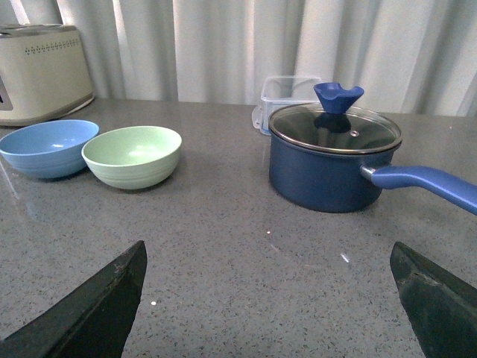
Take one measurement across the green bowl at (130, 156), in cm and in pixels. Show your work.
True size ~ 12.7 cm
Edge pixels: (83, 157), (179, 157)
Size in pixels = 179 - 83 = 96 px
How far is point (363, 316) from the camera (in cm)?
25.2
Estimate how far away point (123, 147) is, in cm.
47.1
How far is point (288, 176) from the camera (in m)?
0.38
